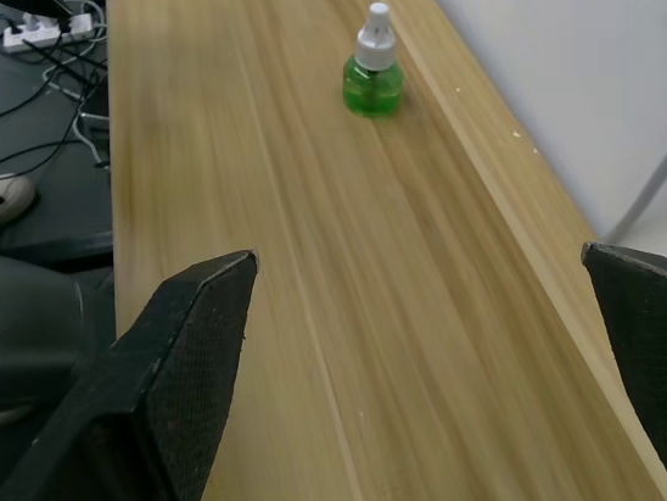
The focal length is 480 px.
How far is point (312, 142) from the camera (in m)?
0.371
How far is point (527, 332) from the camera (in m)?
0.296
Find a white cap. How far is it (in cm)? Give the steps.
Position in the image: (375, 49)
Endpoints: (358, 34), (394, 38)
Size in pixels = sqrt((394 - 358)^2 + (38 - 34)^2) = 36 px
True size: about 2.7 cm
Depth = focal length * true size / size in pixels = 480 * 2.7 / 36 = 36.0 cm
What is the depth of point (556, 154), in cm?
38.5
